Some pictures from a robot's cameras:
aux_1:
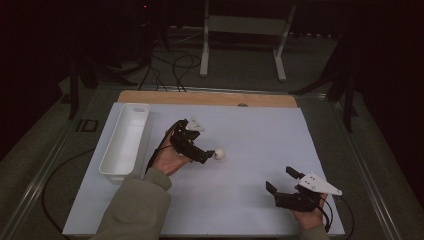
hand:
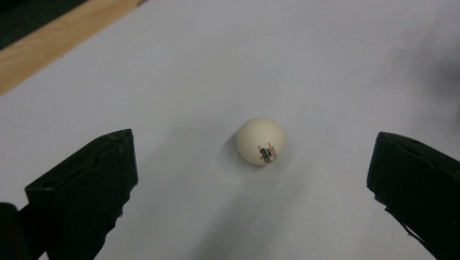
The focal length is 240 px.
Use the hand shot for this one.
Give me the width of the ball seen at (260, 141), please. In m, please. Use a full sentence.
To fit around the ball seen at (260, 141), the fingers should spread 0.038 metres.
